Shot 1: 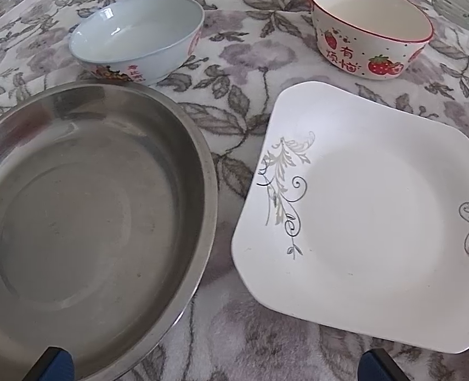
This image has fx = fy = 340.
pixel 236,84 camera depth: 0.28m
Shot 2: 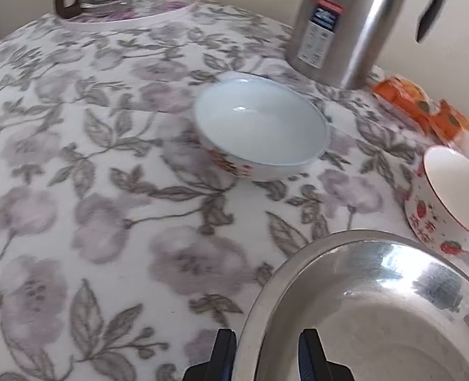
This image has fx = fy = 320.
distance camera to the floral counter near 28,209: 0.24m
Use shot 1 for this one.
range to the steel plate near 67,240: 0.21m
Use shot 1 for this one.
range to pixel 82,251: 0.20m
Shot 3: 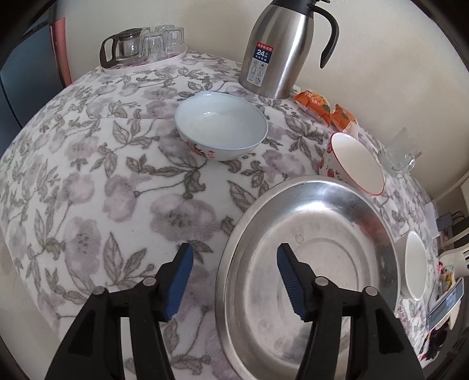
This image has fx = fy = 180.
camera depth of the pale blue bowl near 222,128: 0.23m
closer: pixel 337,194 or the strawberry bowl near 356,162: Pixel 337,194
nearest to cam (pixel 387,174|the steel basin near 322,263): The steel basin near 322,263
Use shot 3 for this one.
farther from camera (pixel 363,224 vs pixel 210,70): Pixel 210,70
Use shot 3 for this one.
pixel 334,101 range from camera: 0.41m
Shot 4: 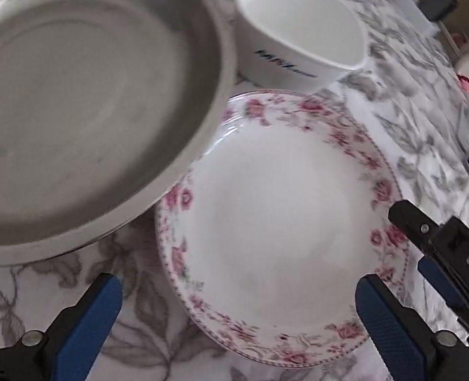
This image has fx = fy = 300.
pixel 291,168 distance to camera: 0.21m
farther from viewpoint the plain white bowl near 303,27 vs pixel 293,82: The plain white bowl near 303,27
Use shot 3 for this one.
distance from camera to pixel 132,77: 0.30m
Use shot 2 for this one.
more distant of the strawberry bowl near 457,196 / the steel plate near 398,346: The strawberry bowl
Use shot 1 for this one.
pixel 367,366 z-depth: 0.09m
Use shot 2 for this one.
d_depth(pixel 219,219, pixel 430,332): 0.10m
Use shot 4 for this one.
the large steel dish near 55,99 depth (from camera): 0.15m
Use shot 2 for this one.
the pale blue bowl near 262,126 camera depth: 0.30m
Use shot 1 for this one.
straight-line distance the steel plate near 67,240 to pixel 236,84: 0.18m
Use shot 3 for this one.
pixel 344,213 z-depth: 0.19m
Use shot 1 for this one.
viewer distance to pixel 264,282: 0.17m
